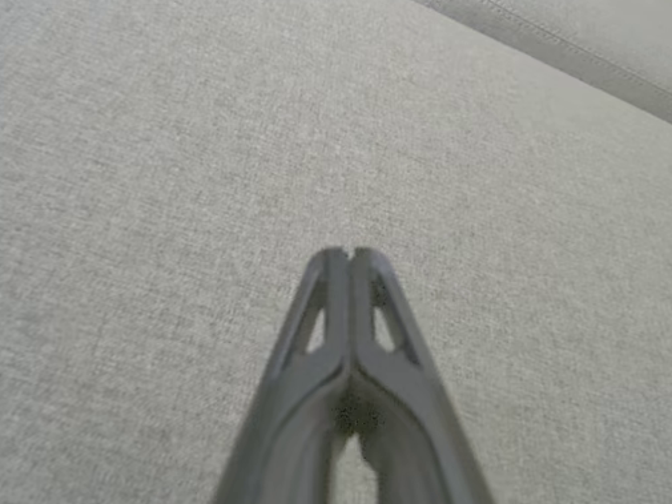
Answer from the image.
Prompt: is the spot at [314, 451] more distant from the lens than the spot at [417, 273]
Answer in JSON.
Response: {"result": false}

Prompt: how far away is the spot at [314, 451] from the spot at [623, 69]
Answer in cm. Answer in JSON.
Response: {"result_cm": 69.2}

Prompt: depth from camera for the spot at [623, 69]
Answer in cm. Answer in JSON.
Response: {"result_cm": 65.7}

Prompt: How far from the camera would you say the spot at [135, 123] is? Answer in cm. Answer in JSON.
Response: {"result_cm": 21.9}

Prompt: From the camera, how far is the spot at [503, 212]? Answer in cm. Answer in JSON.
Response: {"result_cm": 27.0}

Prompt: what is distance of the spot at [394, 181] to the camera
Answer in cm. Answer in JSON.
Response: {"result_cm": 25.4}

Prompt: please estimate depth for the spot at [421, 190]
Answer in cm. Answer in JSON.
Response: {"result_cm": 25.7}

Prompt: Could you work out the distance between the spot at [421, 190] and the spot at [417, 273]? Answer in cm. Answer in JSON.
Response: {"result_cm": 4.5}

